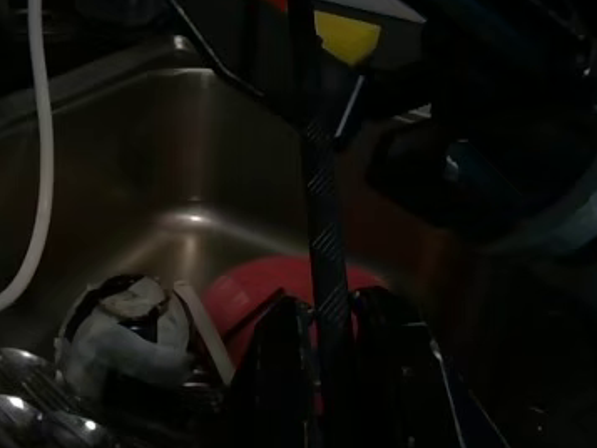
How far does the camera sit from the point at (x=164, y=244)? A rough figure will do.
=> 680 millimeters
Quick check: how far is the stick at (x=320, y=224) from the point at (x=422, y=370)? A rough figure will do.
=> 31 millimeters
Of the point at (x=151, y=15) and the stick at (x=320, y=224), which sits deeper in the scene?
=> The point at (x=151, y=15)
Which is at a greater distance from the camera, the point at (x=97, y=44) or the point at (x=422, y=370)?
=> The point at (x=97, y=44)
